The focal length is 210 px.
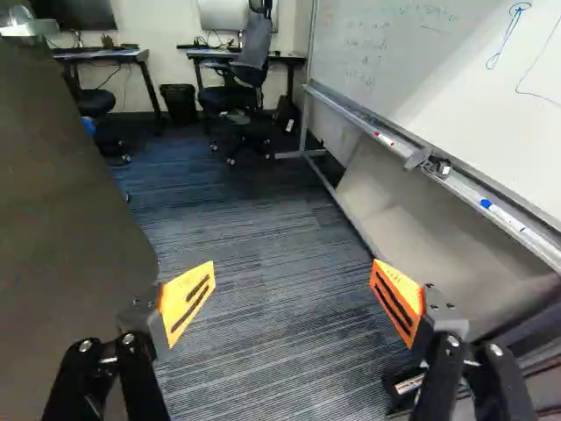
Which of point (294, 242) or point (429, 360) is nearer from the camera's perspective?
point (429, 360)

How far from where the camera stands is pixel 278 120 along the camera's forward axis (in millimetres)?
2727

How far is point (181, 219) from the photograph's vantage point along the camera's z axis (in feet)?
4.631

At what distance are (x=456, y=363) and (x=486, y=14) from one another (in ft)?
2.896

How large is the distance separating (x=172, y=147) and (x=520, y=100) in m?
2.474

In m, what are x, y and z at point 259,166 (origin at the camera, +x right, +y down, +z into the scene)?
(-0.278, -0.501, 1.994)

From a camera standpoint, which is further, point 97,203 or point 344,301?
point 344,301

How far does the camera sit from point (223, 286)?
3.565 feet

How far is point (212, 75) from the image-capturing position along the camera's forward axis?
250.3 centimetres

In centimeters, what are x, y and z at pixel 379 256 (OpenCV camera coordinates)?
(54.8, 22.5, 124.4)

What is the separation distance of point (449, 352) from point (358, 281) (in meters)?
1.138

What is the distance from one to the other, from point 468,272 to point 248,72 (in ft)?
6.108

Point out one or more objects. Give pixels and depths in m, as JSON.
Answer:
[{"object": "brown door", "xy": [71, 194], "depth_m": 0.581}, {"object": "whiteboard", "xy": [394, 66], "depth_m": 0.857}, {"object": "dark chair", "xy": [250, 66], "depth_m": 1.480}, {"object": "tray", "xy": [455, 179], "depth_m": 0.680}, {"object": "tabletop", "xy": [289, 57], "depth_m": 2.206}, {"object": "black bin", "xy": [179, 103], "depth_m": 2.449}]

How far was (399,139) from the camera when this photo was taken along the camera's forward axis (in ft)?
2.875

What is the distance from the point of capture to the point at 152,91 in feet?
7.789

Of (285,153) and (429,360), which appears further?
(285,153)

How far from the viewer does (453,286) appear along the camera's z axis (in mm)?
868

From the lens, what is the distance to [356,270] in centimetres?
120.7
